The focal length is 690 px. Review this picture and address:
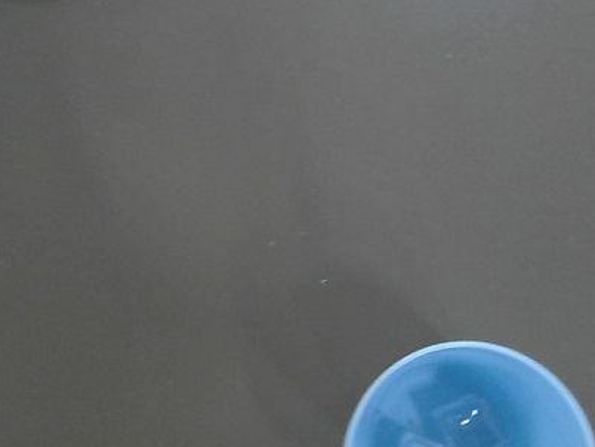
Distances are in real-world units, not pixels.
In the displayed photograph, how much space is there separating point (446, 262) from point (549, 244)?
0.152 ft

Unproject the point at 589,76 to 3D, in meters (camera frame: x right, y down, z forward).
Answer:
(0.131, -0.066, 0.298)

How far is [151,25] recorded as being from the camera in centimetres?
31.8

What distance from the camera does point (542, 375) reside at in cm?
24.7

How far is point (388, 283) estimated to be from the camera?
302mm

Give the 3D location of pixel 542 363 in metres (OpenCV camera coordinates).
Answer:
(0.106, 0.061, 0.294)

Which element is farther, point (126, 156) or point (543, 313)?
point (126, 156)

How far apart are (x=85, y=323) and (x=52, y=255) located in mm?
34

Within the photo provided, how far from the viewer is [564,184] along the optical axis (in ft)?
0.973

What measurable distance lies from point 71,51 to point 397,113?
0.151 meters

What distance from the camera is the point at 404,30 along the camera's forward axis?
307 mm

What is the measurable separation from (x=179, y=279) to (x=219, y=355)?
0.038 metres

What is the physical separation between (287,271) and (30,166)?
12.5 cm

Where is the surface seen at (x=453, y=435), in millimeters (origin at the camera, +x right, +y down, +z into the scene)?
(62, 85, 274)

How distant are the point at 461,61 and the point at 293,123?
0.265 feet

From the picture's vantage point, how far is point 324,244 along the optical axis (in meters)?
0.305

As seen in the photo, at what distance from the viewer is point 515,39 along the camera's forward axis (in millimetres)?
302

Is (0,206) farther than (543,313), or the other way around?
(0,206)

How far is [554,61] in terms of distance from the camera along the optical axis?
300mm

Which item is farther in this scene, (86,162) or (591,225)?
(86,162)

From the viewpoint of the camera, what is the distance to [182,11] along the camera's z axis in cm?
31.7
